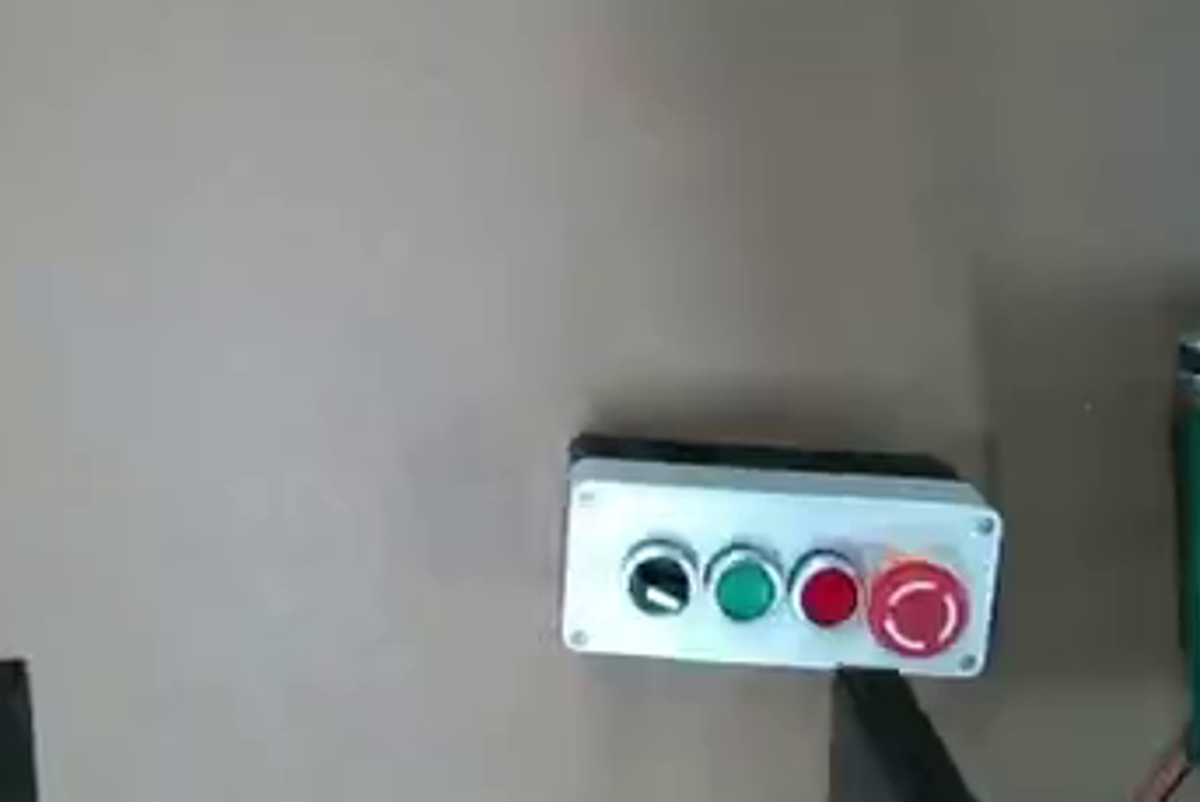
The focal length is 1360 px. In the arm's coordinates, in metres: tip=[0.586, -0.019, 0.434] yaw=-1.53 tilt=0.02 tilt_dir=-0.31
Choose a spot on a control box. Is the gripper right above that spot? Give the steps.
Control box: pixel (785, 583)
Spot straight below the gripper: (504, 256)
Offset right in the image ≈ 0.110 m
Offset up in the image ≈ -0.123 m
Image right, in the arm's axes = (cos(yaw), sin(yaw)) = (cos(-1.53), sin(-1.53)) = (0.041, -0.999)
Image up, in the arm's axes = (-sin(yaw), cos(yaw)) = (0.999, 0.041)
Move = offset right · image right + offset up · image up = 0.110 · (0.041, -0.999) + (-0.123) · (0.999, 0.041) = (-0.118, -0.115) m
Target = tip + move = (0.586, -0.019) + (-0.118, -0.115) = (0.468, -0.134) m
Length of the move = √((-0.118)² + (-0.115)²) = 0.165 m
Lined up (within 0.02 m)? 0.165 ≥ 0.02, so no
